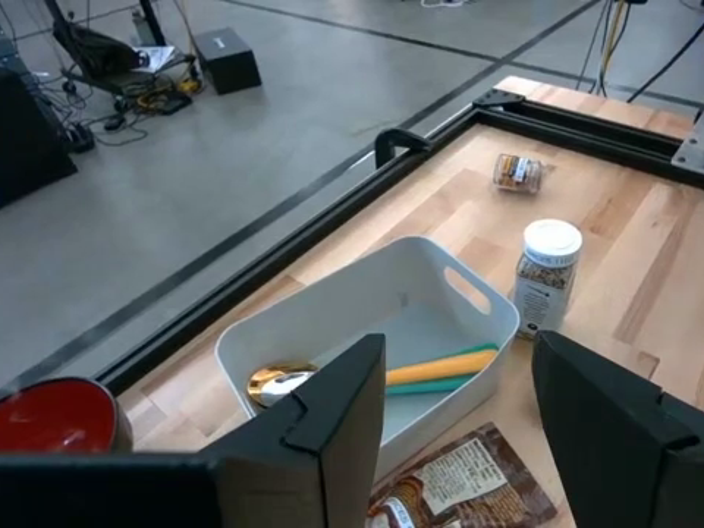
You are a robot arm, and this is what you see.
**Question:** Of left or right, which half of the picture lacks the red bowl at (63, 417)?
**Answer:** Right.

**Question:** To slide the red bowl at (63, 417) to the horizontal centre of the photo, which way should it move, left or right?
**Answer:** Right.

